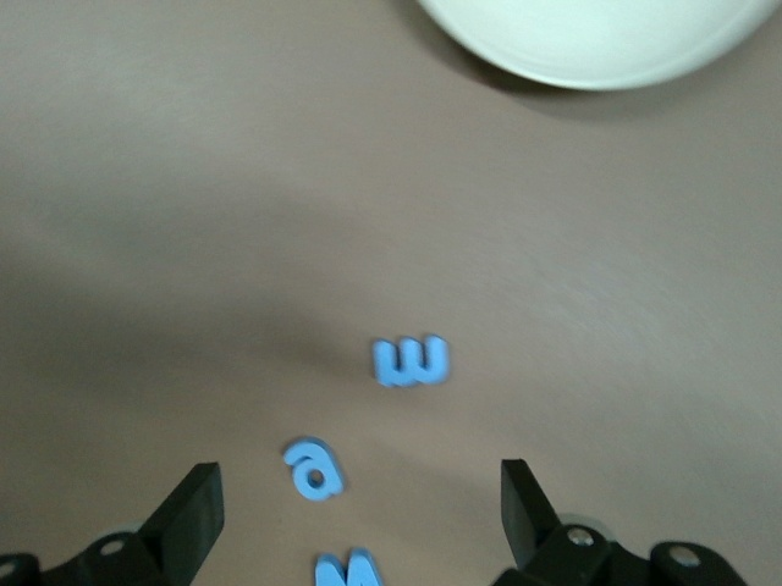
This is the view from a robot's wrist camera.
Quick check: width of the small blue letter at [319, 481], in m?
Approximately 0.026 m
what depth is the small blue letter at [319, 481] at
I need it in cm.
Approximately 26.3 cm
